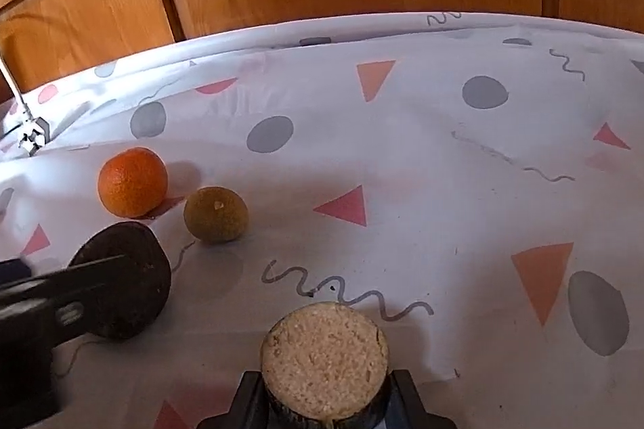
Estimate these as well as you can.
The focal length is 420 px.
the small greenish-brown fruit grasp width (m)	0.029
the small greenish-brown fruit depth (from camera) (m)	0.176
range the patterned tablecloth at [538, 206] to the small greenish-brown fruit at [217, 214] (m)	0.145
